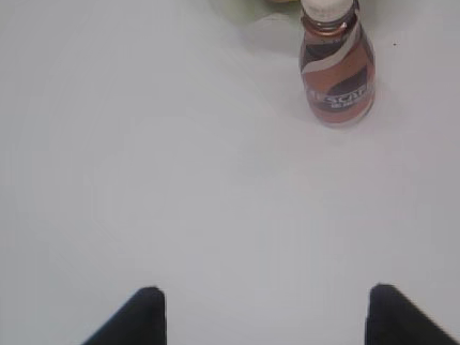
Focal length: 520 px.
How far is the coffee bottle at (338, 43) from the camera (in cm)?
35.7
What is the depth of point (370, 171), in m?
0.448
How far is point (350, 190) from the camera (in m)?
0.448
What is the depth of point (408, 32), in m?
0.475
